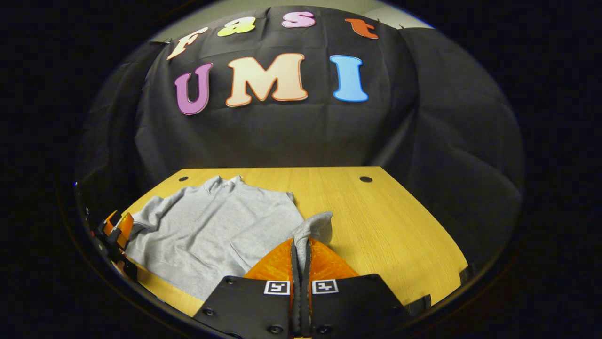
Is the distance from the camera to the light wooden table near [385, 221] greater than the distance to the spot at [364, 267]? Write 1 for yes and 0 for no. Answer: 1
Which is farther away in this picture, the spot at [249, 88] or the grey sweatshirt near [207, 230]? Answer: spot at [249, 88]
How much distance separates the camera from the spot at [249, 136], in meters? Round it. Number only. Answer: 0.67
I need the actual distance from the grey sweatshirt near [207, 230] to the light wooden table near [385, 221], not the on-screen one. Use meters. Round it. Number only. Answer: 0.47
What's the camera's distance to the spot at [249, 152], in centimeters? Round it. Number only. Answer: 71
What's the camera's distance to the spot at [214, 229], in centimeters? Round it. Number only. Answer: 31
